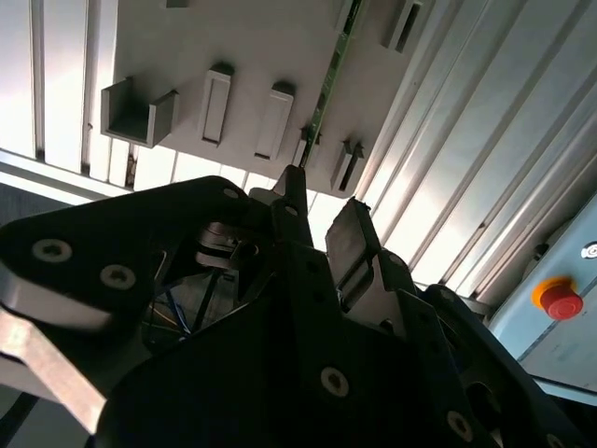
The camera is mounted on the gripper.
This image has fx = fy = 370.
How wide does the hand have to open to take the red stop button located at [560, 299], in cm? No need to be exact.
Approx. 3 cm
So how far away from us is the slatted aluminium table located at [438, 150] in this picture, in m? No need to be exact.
Approx. 0.30 m
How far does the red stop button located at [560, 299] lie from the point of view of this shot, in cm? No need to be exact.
Approx. 30 cm
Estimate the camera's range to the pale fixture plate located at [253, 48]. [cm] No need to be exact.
Approx. 26 cm
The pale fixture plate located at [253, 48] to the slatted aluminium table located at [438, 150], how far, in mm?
Approx. 167 mm
